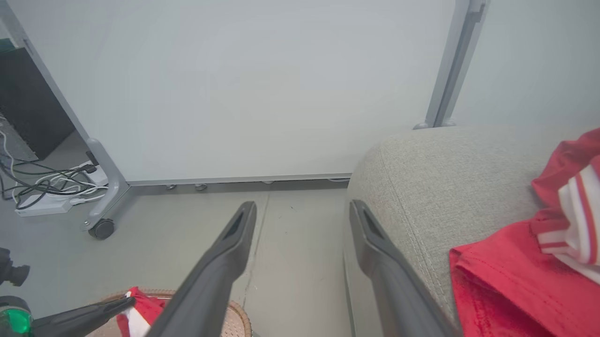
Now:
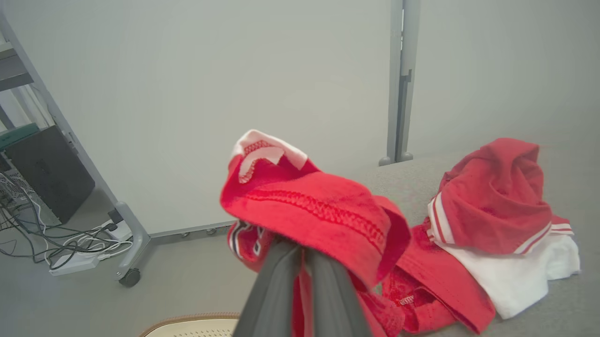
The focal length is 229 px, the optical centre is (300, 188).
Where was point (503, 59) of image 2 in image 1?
out of view
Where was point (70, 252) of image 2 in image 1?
[40, 192]
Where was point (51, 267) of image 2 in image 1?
[18, 206]
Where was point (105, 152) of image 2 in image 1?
[70, 72]
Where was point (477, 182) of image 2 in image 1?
out of view
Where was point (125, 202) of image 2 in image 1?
[98, 140]
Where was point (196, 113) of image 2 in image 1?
[186, 29]
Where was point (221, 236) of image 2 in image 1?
[213, 194]
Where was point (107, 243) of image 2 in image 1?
[82, 186]
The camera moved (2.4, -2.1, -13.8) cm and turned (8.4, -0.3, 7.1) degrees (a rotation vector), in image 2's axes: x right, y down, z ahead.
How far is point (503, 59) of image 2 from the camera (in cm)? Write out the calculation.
In image 1: out of view, so can't triangulate
Depth ≈ 62.6 cm
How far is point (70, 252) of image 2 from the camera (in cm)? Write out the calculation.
In image 1: (40, 192)
Lens distortion: too large to triangulate
Depth ≈ 97.5 cm
